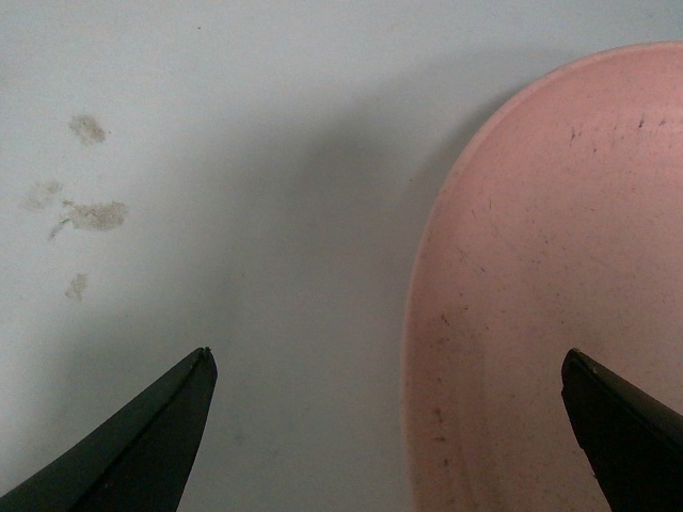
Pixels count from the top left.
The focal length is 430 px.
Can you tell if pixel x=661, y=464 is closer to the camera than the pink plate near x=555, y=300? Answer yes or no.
yes
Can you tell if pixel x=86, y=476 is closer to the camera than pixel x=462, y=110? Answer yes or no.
yes
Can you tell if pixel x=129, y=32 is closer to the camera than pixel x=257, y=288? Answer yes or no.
no
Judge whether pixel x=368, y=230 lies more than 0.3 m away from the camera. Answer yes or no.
no
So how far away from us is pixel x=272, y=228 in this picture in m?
0.132
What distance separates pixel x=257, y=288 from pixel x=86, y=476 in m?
0.068
